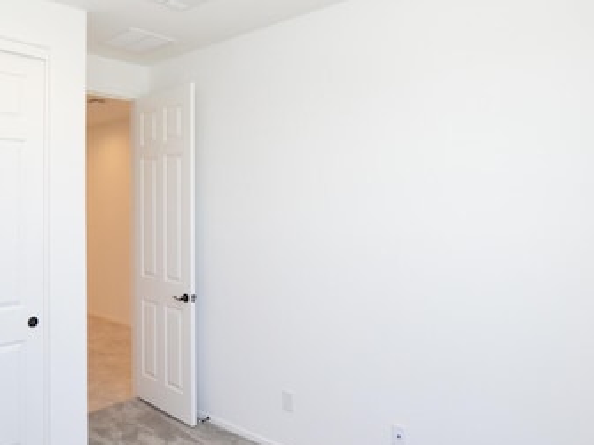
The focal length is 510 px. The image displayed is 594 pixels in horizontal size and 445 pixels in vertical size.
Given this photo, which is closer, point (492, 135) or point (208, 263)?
point (492, 135)

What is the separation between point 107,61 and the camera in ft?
12.1

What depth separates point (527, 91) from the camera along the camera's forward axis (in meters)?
2.40

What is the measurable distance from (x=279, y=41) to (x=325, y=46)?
359 millimetres

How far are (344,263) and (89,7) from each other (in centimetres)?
208

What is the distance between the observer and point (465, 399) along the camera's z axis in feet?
8.59

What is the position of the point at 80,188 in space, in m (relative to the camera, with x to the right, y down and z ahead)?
(-1.27, -0.20, 2.79)

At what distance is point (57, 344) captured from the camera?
2.72 meters

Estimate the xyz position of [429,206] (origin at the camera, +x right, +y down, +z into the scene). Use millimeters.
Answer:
(639, -88, 2682)

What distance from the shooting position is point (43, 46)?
102 inches

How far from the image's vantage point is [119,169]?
6.23 metres

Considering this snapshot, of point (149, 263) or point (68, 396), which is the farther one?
point (149, 263)

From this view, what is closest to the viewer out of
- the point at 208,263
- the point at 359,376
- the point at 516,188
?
the point at 516,188

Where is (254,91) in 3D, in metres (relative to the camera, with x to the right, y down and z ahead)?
(-0.30, -0.88, 3.33)

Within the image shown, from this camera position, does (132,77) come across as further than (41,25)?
Yes

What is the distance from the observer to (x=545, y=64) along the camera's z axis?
235cm

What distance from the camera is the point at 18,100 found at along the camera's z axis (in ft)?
8.24

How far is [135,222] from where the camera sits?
3.94 m

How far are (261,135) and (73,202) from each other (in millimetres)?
1273

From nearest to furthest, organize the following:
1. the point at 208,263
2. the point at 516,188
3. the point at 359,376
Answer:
the point at 516,188
the point at 359,376
the point at 208,263

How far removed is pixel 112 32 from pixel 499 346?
9.34ft

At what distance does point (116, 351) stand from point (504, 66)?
14.8 ft

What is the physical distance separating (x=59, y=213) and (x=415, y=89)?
6.70ft
